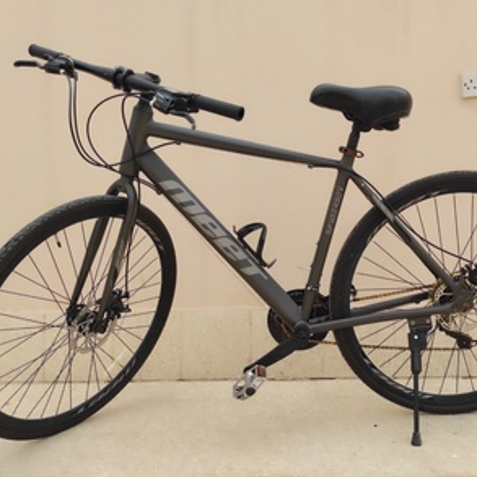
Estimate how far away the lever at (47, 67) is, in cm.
135.5
